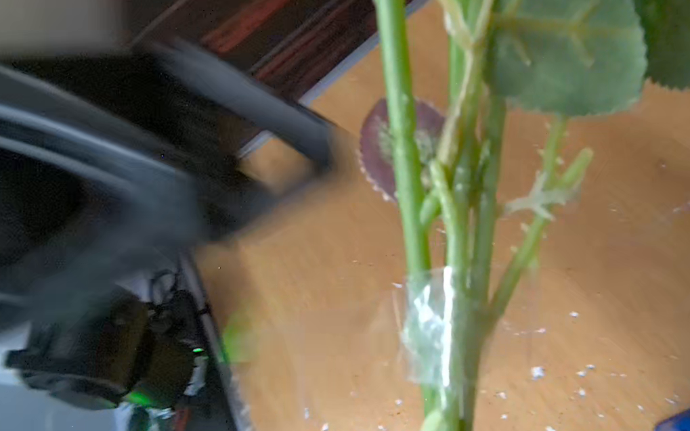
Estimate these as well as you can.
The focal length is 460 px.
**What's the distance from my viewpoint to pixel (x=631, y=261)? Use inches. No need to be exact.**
about 13 inches

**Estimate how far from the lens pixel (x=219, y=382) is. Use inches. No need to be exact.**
about 19 inches

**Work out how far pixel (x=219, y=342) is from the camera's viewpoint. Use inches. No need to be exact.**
about 21 inches

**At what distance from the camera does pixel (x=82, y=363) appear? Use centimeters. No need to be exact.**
about 39 centimeters

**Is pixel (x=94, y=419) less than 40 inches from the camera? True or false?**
true

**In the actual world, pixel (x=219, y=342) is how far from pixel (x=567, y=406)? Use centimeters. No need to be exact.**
about 36 centimeters

